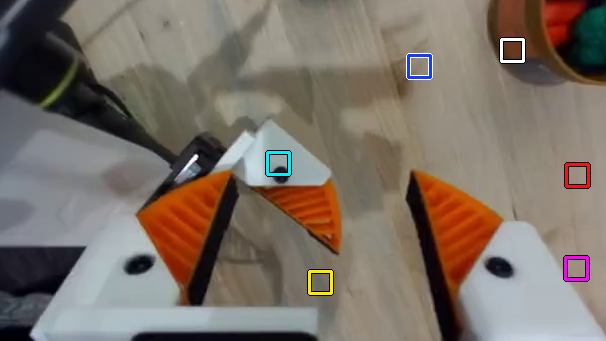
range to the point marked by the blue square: 15.4 inches
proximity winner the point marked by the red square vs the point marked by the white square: the point marked by the white square
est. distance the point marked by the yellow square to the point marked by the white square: 12.5 inches
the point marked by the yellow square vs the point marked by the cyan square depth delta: 7.9 inches
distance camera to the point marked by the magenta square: 17.0 inches
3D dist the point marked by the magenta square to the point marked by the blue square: 12.0 inches
